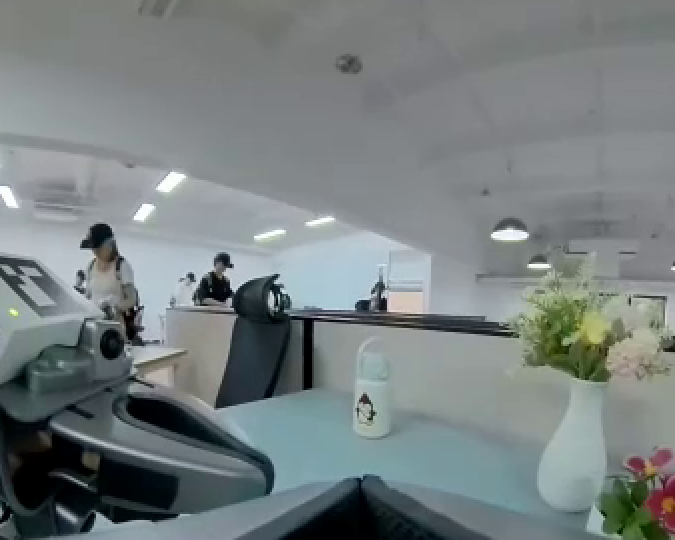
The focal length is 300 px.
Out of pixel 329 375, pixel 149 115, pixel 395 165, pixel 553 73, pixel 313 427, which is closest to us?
pixel 313 427

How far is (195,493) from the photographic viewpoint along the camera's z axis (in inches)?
3.88

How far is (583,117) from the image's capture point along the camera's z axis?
9.342 feet

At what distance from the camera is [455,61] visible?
271.2 cm

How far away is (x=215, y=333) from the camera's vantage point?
1551 millimetres

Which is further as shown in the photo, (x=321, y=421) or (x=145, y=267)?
(x=145, y=267)

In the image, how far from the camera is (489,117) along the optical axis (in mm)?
3323

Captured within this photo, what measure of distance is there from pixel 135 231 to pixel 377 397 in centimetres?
585.3

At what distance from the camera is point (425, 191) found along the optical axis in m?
4.371

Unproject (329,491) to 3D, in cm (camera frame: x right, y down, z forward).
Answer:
(-0.4, 7.1, 8.2)

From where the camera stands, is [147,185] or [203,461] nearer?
[203,461]

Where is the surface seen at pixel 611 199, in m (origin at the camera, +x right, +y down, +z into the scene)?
(4.290, -1.347, 3.799)

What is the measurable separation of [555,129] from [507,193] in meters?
1.435

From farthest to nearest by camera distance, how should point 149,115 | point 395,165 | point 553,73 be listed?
point 395,165 > point 553,73 > point 149,115

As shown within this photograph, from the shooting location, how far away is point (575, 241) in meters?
4.862

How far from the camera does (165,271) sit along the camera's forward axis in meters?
5.165

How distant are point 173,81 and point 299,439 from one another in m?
2.765

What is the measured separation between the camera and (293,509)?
69 mm

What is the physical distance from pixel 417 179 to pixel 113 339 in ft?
14.644

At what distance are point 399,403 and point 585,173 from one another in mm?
4862

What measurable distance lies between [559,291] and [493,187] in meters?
4.844

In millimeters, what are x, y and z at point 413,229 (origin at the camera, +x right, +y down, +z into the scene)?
(1103, -621, 4399)

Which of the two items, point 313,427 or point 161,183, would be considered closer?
point 313,427
